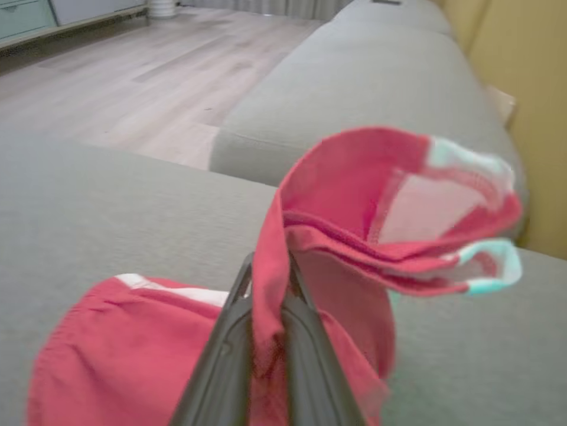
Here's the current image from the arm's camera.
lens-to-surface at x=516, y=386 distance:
190 mm.
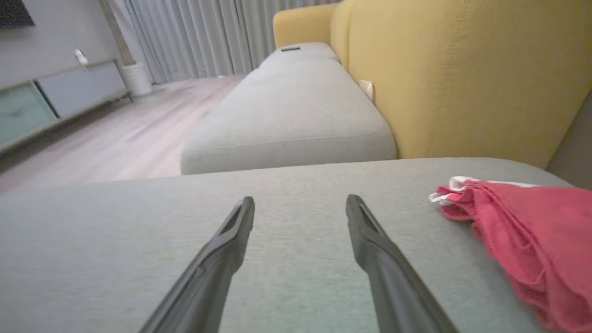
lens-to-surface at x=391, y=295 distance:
66 mm.
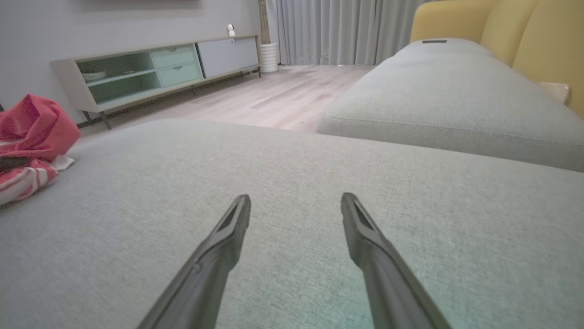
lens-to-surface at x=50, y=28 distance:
1463 mm.
